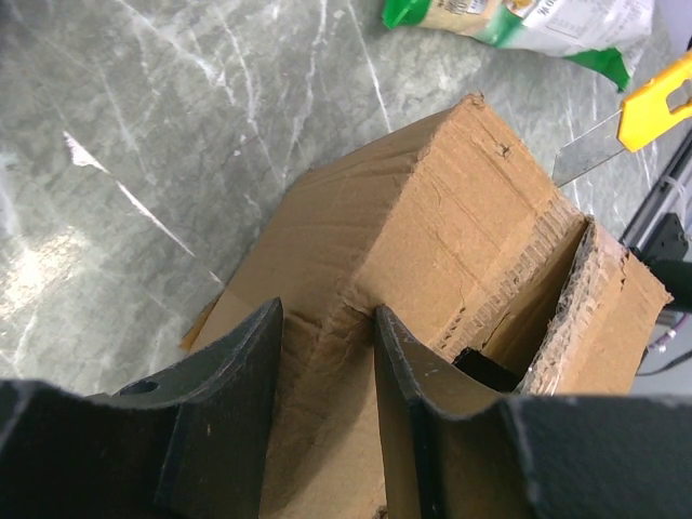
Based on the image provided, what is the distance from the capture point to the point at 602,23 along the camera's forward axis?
1.132 ft

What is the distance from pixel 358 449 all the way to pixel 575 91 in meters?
0.461

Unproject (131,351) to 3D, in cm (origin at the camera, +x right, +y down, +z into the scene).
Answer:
(-13.3, 5.6, 26.3)

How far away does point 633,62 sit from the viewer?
0.378 metres

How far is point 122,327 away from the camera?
26.0 centimetres

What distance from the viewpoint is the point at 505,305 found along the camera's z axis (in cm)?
16.2

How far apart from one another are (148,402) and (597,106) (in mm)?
547

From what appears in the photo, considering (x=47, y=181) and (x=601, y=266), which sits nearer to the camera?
(x=601, y=266)

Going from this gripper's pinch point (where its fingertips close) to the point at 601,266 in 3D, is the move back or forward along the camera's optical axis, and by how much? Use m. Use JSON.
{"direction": "forward", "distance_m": 0.021}

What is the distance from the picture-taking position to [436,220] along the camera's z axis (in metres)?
0.146

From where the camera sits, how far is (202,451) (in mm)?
67

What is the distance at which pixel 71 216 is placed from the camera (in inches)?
9.55

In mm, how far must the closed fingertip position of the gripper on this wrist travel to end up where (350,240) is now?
27

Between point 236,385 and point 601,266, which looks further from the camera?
point 601,266

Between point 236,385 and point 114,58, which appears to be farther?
point 114,58

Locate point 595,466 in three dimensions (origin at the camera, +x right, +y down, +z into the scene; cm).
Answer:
(1.8, 1.5, 3.0)

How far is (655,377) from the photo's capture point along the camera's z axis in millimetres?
572

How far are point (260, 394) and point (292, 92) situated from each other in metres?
0.246

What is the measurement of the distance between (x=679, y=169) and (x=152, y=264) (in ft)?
2.162

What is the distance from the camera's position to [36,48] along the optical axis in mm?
229

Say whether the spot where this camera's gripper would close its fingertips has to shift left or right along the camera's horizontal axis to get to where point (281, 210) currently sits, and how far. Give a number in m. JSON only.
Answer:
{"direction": "left", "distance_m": 0.035}

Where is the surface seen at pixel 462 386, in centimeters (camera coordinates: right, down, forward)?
(2.2, 2.3, 7.7)

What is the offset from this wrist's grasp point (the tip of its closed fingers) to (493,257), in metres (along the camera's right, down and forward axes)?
(0.061, -0.019, 0.008)

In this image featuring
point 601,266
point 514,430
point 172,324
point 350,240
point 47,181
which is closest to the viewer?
point 514,430

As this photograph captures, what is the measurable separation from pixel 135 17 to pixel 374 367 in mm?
250

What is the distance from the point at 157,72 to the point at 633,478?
0.296 m

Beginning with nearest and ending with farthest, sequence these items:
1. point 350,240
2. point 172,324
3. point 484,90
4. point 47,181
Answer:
1. point 350,240
2. point 47,181
3. point 172,324
4. point 484,90
